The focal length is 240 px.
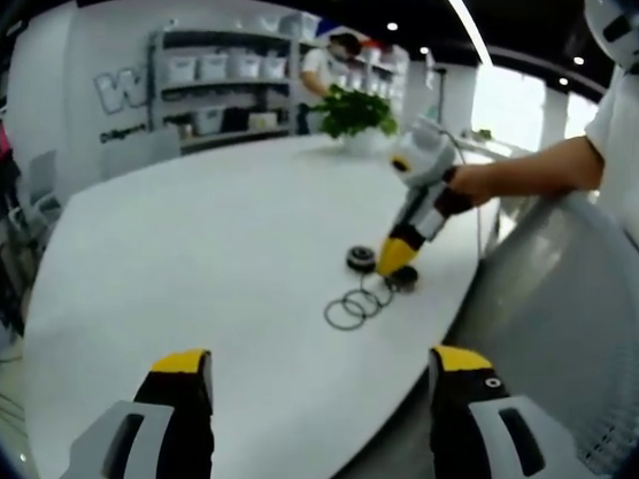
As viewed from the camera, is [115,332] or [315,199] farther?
[315,199]

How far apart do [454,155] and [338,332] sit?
0.815ft

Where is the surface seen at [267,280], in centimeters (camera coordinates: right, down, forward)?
(-6.6, 5.2, 30.1)

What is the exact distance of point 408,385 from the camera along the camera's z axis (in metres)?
0.18

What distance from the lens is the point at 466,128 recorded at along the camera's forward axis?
4.01 meters

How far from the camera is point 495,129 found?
3.55 metres

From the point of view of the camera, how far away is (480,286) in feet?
1.04

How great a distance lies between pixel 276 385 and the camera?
182mm

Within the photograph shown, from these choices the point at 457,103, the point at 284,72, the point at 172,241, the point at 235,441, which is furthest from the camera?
the point at 457,103

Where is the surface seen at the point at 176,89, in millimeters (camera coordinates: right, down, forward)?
(-1241, -1315, 1563)

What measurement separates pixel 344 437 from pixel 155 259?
351mm

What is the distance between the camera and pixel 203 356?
94mm

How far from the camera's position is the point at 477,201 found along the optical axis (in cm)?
27.9

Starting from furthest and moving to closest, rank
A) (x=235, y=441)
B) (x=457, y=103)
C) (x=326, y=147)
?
1. (x=457, y=103)
2. (x=326, y=147)
3. (x=235, y=441)

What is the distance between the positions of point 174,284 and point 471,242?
0.50m

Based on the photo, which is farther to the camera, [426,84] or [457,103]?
[457,103]

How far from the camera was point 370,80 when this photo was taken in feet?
10.20

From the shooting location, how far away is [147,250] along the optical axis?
1.107ft

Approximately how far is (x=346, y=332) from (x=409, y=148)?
0.708 feet

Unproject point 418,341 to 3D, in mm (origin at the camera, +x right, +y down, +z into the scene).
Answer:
(104, 106, 224)

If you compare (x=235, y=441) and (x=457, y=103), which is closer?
(x=235, y=441)

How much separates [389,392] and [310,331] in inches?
3.93

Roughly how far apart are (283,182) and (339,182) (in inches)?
5.97
